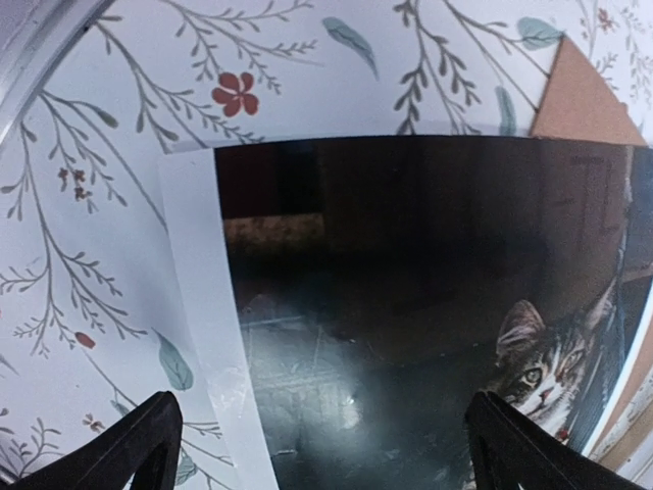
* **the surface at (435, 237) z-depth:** 12 cm.
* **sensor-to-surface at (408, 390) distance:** 14 cm.
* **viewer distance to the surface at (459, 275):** 12 cm.
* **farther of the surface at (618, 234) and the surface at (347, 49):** The surface at (618, 234).
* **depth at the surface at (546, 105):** 11 cm.
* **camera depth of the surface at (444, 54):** 10 cm.
